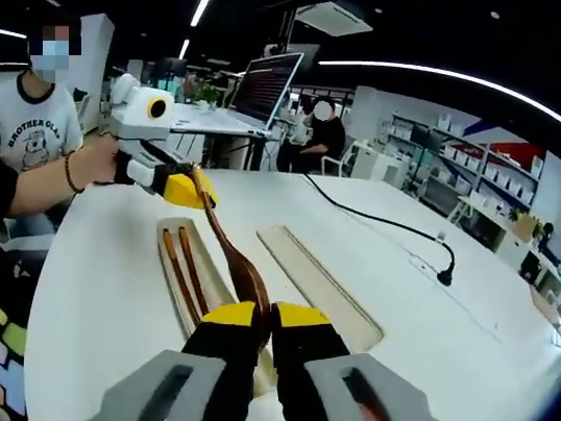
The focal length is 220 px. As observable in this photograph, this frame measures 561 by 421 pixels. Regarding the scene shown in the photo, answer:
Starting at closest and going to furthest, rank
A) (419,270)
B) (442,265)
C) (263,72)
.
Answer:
(419,270)
(442,265)
(263,72)

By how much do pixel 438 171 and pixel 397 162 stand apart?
59.89 inches

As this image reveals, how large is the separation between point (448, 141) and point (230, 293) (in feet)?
17.15

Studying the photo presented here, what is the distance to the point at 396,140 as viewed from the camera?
14.837 feet

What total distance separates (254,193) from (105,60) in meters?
6.10

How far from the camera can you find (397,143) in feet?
14.79

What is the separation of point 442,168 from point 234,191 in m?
4.93

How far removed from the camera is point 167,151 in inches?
9.34

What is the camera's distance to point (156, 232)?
0.27m

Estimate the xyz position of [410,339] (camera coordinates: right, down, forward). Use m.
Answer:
(0.161, 0.158, 0.200)

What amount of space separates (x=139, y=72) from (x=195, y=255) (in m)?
6.28

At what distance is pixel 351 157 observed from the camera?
338.1 cm

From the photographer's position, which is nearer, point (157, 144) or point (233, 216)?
point (157, 144)

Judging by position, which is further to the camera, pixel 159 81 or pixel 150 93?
pixel 159 81

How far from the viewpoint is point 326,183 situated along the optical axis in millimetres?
691

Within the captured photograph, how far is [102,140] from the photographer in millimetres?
208

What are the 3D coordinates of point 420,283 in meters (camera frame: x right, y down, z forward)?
(0.244, 0.129, 0.309)

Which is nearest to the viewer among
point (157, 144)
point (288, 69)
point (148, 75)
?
point (157, 144)

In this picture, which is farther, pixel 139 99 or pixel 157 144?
pixel 157 144

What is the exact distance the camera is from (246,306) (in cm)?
9.8

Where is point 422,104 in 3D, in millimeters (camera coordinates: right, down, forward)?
(3389, -2412, 3913)

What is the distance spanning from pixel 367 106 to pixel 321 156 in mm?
4105

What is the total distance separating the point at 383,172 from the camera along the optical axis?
3186 mm
